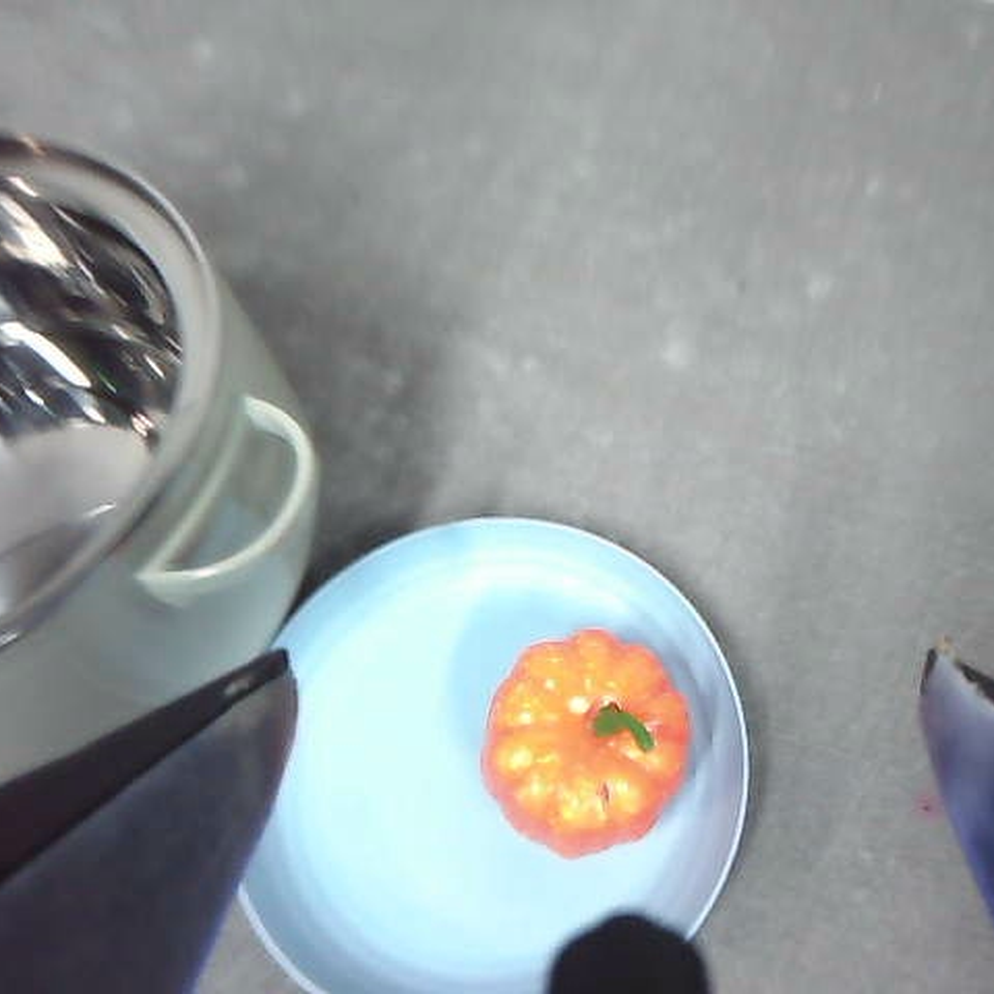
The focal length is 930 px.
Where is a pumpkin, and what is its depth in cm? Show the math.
Location: (587, 738)
Endpoints: (536, 842), (636, 644)
Span in pixels = √((636 − 536)² + (842 − 644)²) = 222 px
Actual span ≈ 7.9 cm
Distance = focal length × actual span / span in pixels = 930 × 7.9 / 222 = 33.1 cm
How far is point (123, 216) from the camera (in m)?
0.346
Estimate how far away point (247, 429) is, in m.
0.320
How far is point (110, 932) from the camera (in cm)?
7.6
